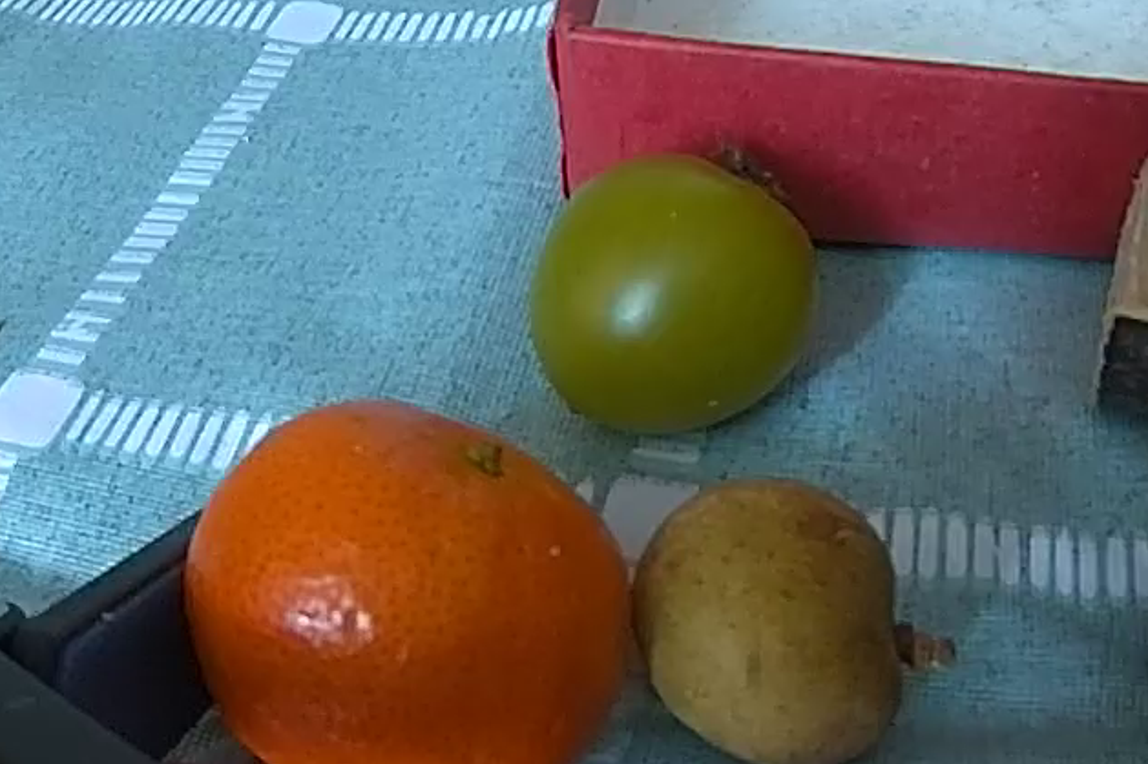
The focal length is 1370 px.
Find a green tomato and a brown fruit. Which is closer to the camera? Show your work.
Green tomato: at (674, 272), depth ~ 15.6 cm
Brown fruit: at (765, 593), depth ~ 12.4 cm
Compare the depths: 12.4 < 15.6
Answer: brown fruit
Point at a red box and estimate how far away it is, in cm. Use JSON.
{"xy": [937, 73], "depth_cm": 17.3}
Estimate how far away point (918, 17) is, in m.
0.245
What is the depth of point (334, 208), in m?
0.207
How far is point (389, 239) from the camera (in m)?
0.201
